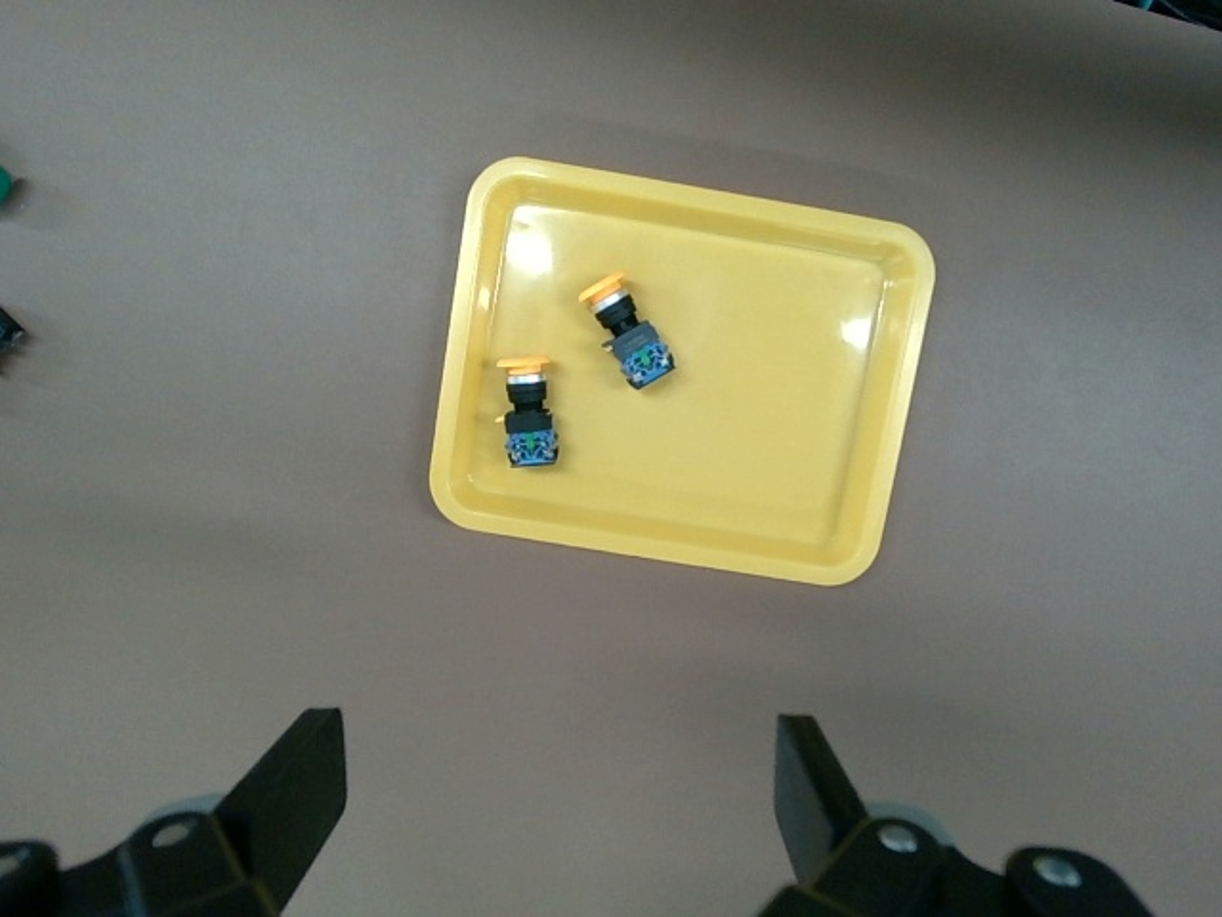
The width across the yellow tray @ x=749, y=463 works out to 334 millimetres.
